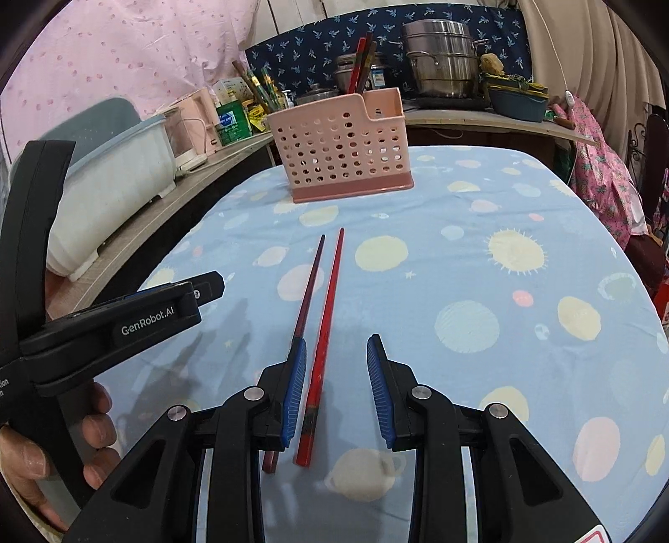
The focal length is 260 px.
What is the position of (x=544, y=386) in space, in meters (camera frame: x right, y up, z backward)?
(0.135, -0.069, -0.117)

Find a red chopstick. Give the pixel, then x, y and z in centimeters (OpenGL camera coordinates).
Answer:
(330, 293), at (-0.5, -1.1, -22.4)

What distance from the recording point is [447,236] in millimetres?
246

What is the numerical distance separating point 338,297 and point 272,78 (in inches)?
56.63

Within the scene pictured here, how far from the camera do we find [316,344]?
19.0 cm

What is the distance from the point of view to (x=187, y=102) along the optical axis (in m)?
0.58

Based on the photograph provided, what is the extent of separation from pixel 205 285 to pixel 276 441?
116 millimetres

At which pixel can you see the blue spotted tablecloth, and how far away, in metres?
(481, 251), 0.219 metres

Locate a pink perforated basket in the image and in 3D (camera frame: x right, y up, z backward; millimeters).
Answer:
(339, 146), at (4, 181, -319)

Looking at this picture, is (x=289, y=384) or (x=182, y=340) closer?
(x=289, y=384)

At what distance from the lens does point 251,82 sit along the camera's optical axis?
103.8cm

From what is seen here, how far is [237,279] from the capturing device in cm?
27.5

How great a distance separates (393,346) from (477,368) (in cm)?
6.1

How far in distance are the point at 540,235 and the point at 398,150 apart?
21.1 centimetres

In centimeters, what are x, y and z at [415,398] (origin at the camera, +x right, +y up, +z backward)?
(2.5, -3.7, -7.3)

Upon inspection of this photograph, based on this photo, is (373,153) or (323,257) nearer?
(323,257)

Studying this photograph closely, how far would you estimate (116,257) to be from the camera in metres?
0.29

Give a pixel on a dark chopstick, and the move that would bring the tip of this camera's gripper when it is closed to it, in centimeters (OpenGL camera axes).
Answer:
(312, 276), offset (-2.4, 4.1, -11.6)

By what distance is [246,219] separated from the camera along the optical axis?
390 mm

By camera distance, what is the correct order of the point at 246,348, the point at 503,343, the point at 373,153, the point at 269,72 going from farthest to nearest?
the point at 269,72, the point at 373,153, the point at 246,348, the point at 503,343

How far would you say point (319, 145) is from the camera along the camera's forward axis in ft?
1.04
